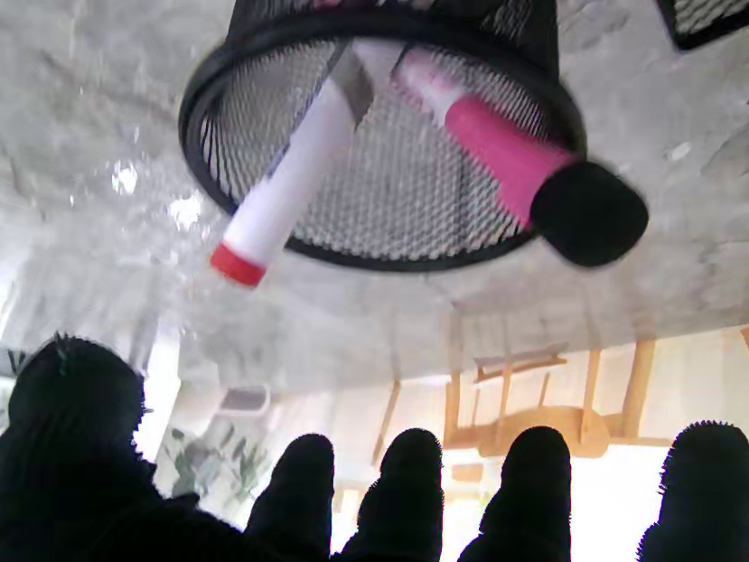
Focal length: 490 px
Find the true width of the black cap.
2 centimeters.
